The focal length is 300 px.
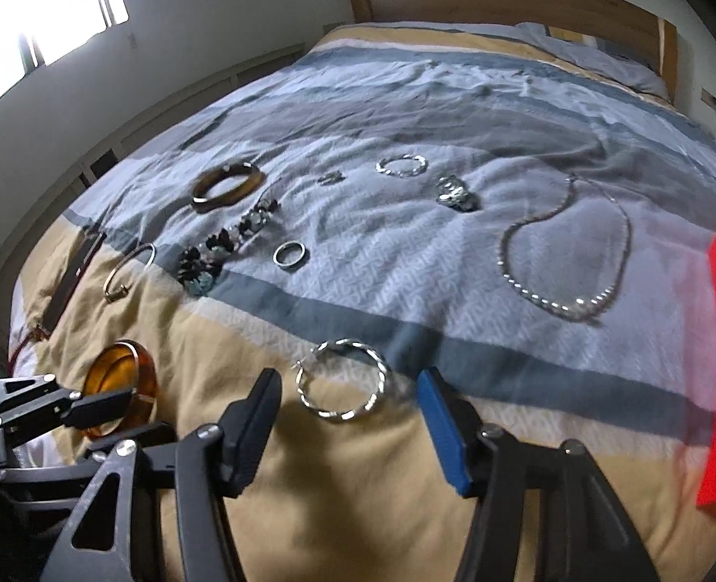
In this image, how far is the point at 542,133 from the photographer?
0.799 ft

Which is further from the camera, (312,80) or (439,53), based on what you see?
(439,53)

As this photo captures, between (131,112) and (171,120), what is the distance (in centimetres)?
22.2

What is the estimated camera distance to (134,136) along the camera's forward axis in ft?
2.957

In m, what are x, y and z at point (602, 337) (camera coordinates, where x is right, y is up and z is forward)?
(0.119, -0.022, 0.107)

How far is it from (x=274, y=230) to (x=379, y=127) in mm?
177

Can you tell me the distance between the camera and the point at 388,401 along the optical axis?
0.110 m

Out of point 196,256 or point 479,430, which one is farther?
point 196,256

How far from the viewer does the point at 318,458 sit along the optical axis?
9.8cm

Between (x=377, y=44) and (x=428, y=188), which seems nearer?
(x=428, y=188)

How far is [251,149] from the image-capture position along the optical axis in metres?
0.307

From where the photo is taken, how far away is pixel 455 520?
0.243 ft

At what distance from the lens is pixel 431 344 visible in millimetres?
123

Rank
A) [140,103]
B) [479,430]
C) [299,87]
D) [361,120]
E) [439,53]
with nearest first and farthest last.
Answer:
[479,430] → [361,120] → [299,87] → [439,53] → [140,103]

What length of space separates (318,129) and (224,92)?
1425 millimetres

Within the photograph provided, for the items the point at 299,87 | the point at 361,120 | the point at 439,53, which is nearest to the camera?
the point at 361,120

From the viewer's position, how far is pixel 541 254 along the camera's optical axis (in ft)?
0.472

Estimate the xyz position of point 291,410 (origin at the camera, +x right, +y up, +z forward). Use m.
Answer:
(-0.028, -0.050, 0.114)

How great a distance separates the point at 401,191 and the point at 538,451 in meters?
0.179

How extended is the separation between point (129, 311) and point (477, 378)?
0.226 meters

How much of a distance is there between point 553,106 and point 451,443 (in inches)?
19.28

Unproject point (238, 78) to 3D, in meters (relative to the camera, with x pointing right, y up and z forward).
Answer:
(-0.655, 1.192, 1.243)

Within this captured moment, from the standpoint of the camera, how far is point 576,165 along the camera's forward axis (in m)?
0.198
